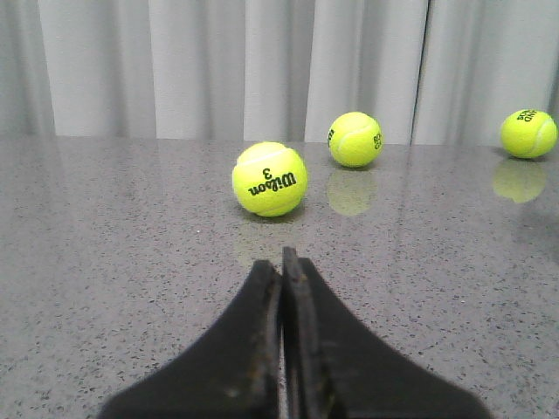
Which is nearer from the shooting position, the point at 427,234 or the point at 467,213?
the point at 427,234

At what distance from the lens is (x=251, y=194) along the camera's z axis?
37.9cm

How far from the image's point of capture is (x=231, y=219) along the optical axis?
406mm

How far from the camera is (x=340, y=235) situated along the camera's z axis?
374mm

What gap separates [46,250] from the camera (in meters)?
0.350

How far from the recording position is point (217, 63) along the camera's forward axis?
65.2 centimetres

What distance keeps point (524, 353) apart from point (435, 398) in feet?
0.722

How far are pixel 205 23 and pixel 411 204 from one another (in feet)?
1.331

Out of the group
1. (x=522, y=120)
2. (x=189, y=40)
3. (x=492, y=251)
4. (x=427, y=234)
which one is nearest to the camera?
(x=492, y=251)

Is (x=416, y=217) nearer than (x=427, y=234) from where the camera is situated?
No

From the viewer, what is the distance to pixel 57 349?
24.1 centimetres

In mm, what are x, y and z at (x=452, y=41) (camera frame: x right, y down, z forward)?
(243, -211, 611)

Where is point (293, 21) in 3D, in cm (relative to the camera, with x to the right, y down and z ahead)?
(2.0, -24.4, 62.3)

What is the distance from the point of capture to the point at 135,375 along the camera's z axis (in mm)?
223

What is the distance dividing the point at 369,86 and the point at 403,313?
451 millimetres

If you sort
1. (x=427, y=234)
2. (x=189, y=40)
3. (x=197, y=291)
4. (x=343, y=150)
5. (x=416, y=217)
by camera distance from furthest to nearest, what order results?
1. (x=189, y=40)
2. (x=343, y=150)
3. (x=416, y=217)
4. (x=427, y=234)
5. (x=197, y=291)

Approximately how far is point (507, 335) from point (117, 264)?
0.270 metres

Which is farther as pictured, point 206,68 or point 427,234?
point 206,68

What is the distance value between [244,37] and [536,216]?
442 mm

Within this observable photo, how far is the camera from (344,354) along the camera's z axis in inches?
2.82

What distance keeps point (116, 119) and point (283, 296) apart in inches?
25.58

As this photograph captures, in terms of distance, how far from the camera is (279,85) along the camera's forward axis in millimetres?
650

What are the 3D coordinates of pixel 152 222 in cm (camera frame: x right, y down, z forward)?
(-12.0, 3.0, 40.1)
